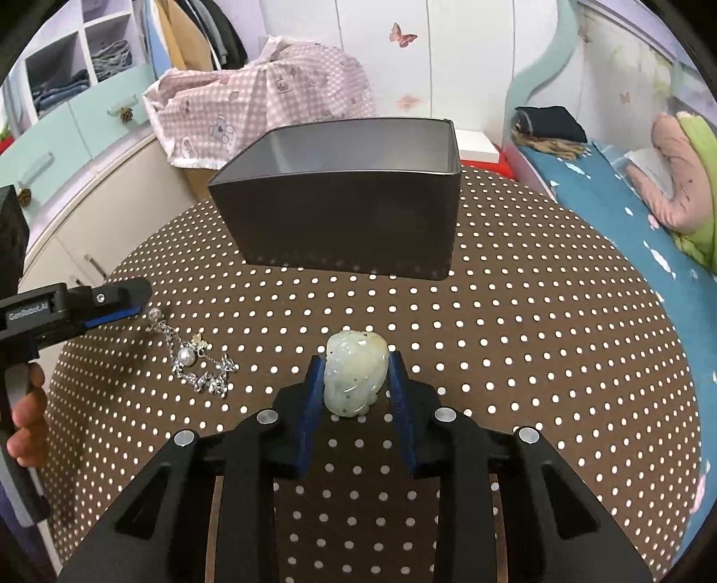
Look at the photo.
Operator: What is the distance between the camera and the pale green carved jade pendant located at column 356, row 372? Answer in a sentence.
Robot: The camera is separated from the pale green carved jade pendant located at column 356, row 372 by 12cm.
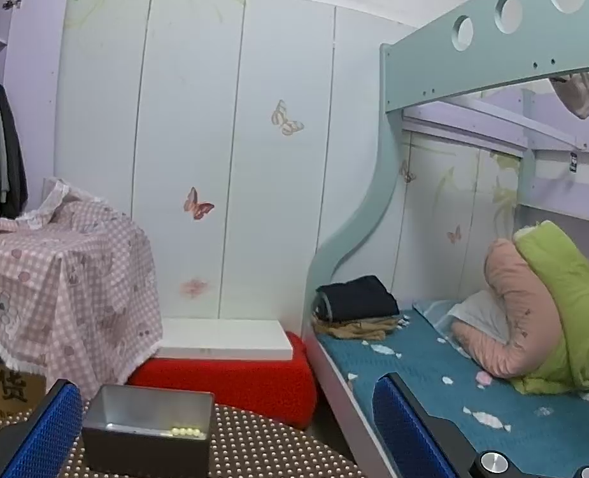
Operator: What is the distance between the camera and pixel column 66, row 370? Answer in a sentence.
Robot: The camera is separated from pixel column 66, row 370 by 79cm.
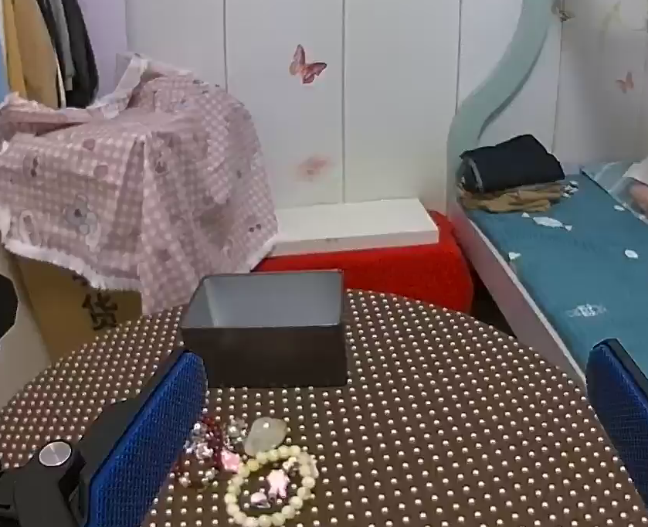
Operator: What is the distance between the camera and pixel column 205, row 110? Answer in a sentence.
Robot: The camera is separated from pixel column 205, row 110 by 124cm.
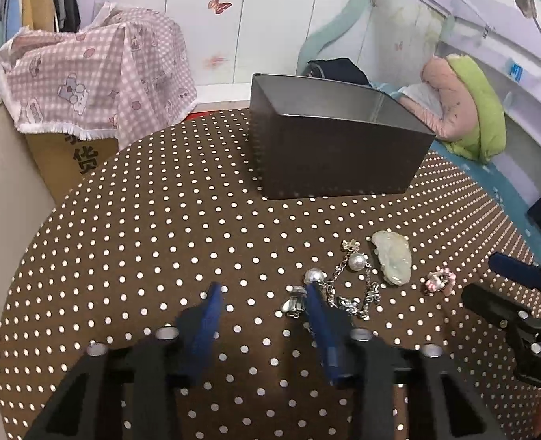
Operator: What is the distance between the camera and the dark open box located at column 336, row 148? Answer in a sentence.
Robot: The camera is separated from the dark open box located at column 336, row 148 by 16cm.
